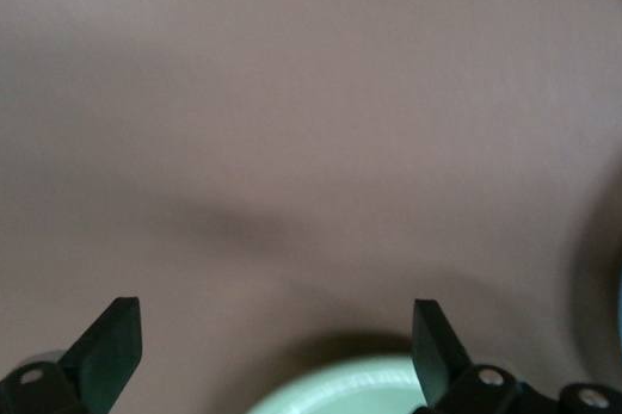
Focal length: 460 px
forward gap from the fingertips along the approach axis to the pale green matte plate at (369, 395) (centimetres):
7
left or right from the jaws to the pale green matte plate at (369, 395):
right
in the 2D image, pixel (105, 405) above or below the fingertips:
below
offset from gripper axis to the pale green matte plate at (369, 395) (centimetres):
right: 4, then down: 7
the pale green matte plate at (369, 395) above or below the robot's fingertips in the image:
below
